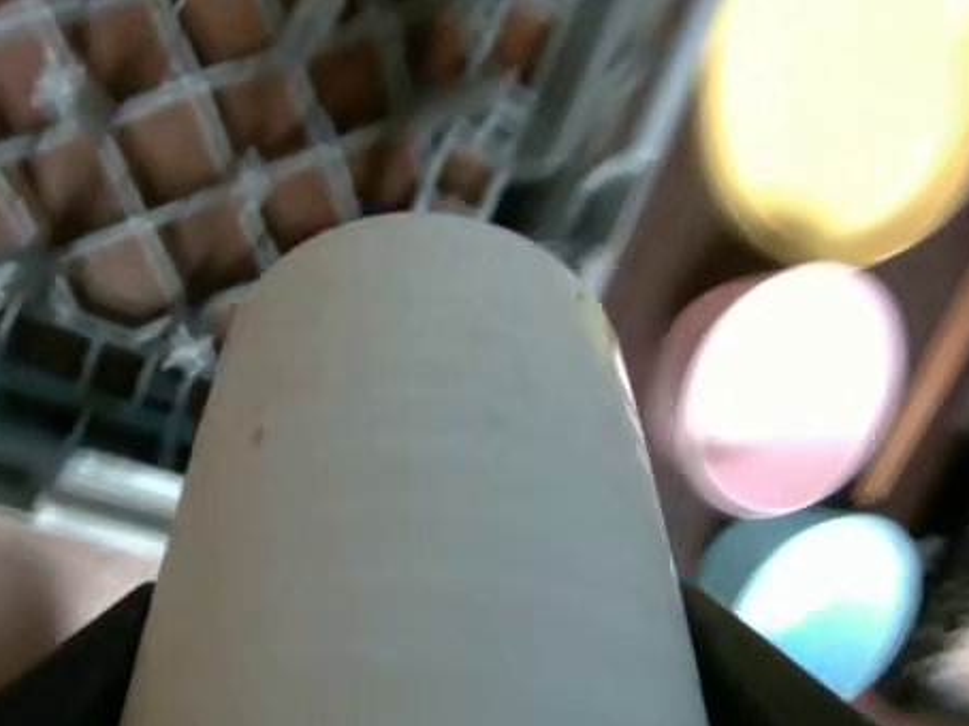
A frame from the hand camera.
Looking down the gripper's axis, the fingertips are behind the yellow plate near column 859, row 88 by 30.9 cm.
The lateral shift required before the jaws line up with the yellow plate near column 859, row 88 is 23.2 cm to the right.
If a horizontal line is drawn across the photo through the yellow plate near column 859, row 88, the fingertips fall below it.
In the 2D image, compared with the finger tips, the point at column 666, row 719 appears lower.
